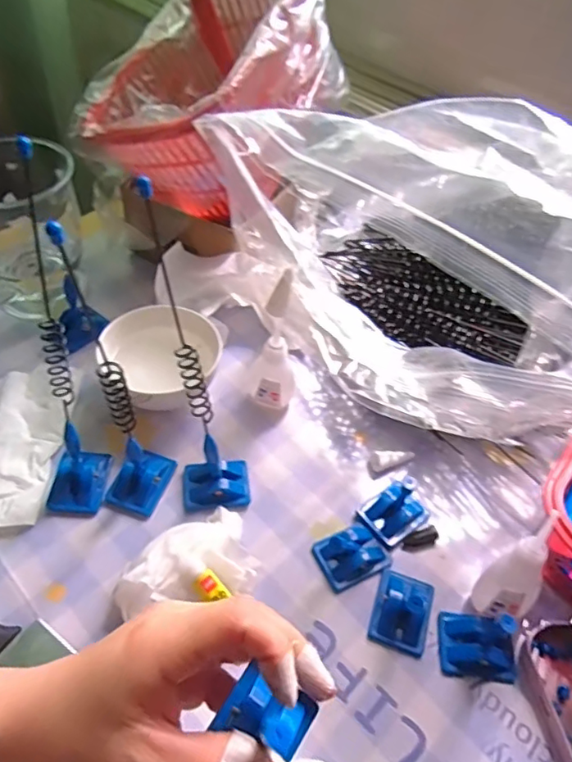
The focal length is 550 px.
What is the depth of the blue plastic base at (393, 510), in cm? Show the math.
Opposite edges: (360, 522), (412, 480)
Real size ≈ 4.5 cm
Size in pixels = √((412 - 360)² + (522 - 480)²) = 67 px
Depth = focal length · real size / size in pixels = 550 · 4.5 / 67 = 36.9 cm
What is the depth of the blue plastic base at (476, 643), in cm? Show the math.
Opposite edges: (438, 647), (514, 648)
Real size ≈ 4.4 cm
Size in pixels = √((514 - 438)² + (648 - 647)²) = 76 px
Depth = focal length · real size / size in pixels = 550 · 4.4 / 76 = 31.8 cm
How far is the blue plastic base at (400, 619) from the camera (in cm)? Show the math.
Opposite edges: (411, 577), (392, 649)
Real size ≈ 4.6 cm
Size in pixels = √((411 - 392)² + (649 - 577)²) = 74 px
Depth = focal length · real size / size in pixels = 550 · 4.6 / 74 = 34.2 cm
